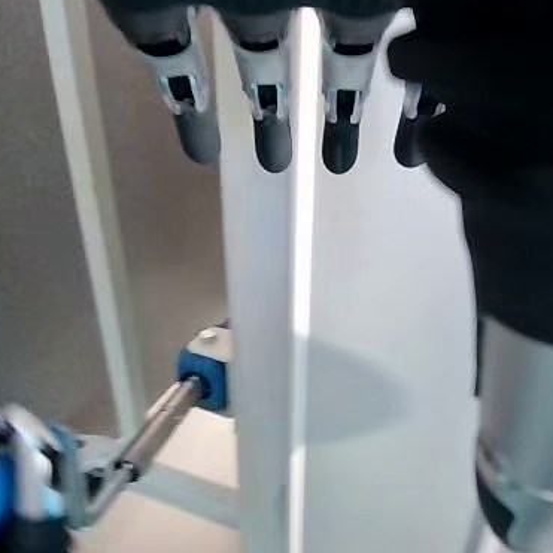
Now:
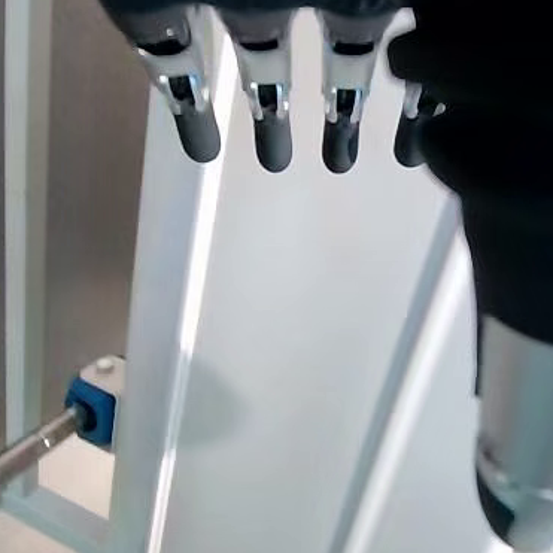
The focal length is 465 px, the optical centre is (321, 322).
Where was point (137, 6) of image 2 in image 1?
on the gripper
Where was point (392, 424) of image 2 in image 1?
hidden
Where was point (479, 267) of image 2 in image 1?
on the gripper
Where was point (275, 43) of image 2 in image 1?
on the gripper
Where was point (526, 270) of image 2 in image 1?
on the gripper
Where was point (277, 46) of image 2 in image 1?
on the gripper
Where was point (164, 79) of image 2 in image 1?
on the gripper
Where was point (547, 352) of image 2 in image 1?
on the gripper
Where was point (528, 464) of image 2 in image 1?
on the gripper
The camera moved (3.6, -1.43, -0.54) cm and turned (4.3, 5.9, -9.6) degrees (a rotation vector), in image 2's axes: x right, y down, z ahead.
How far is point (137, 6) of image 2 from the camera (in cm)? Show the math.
Same point in image 1: it moves with the camera, so can't triangulate
Estimated depth ≈ 8.2 cm
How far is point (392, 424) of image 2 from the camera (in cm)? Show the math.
Same point in image 1: hidden, so can't triangulate
Estimated depth ≈ 24.2 cm
